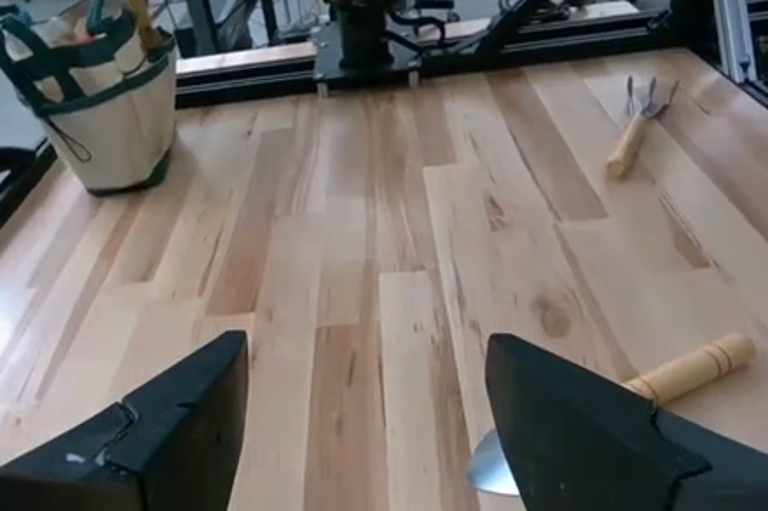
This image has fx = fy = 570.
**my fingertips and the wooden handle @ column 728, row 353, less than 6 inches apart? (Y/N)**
N

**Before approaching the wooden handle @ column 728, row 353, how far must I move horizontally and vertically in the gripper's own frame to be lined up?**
right: 8.3 inches and down: 3.6 inches

